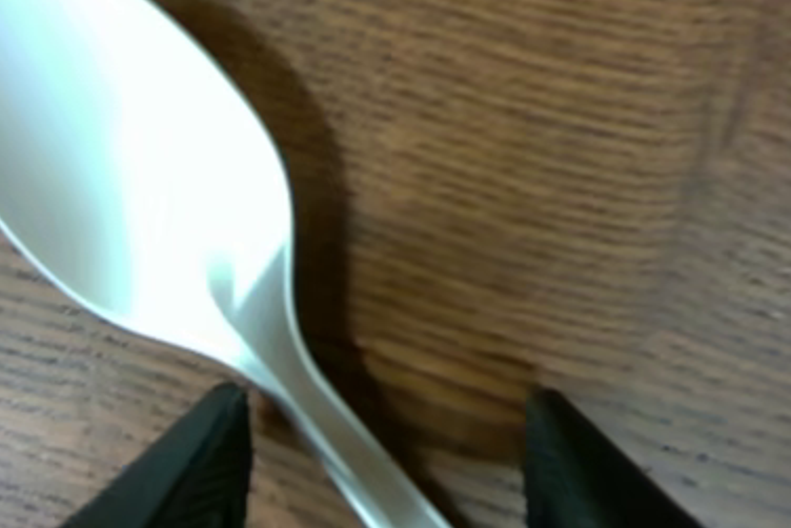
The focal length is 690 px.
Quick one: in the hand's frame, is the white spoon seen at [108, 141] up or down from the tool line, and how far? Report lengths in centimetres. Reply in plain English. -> In the eye-in-hand camera, the up/down gap between the gripper's aim and the white spoon seen at [108, 141] is 3.5 centimeters up.
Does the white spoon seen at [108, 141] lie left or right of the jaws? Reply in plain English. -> The white spoon seen at [108, 141] lies to the gripper's left.
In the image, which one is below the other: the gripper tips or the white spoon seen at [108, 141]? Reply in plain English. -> In the image, the gripper tips are below the white spoon seen at [108, 141].
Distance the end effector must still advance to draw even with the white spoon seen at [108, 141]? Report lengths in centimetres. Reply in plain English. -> Along the gripper's pointing direction, the white spoon seen at [108, 141] lies ahead of the fingertips by 1.5 centimeters.
